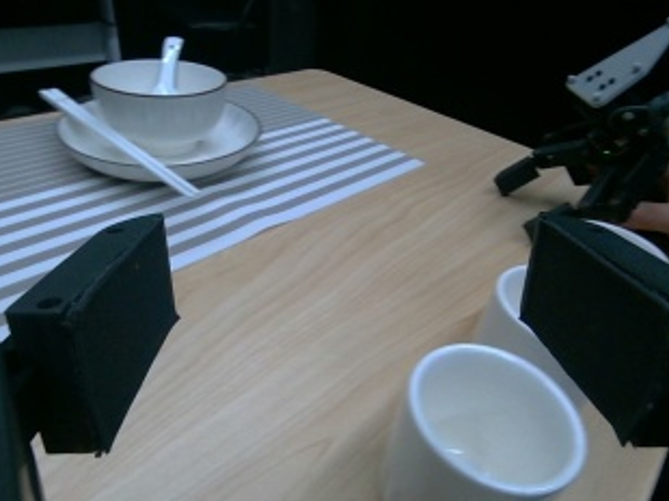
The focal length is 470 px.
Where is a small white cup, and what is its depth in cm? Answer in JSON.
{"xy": [488, 445], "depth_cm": 21.3}
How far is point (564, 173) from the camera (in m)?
0.531
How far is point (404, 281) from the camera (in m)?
0.339
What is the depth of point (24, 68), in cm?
168.4
